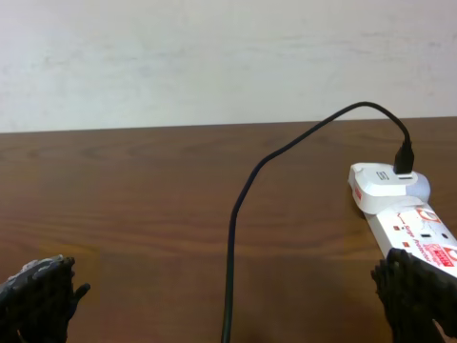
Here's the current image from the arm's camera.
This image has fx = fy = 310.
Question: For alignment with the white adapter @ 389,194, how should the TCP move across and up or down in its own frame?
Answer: right by 0.171 m, down by 0.080 m

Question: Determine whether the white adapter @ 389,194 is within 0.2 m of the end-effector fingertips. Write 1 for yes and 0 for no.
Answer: 0

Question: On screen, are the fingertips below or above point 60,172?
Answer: below

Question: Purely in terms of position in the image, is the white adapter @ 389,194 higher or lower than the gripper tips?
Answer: higher

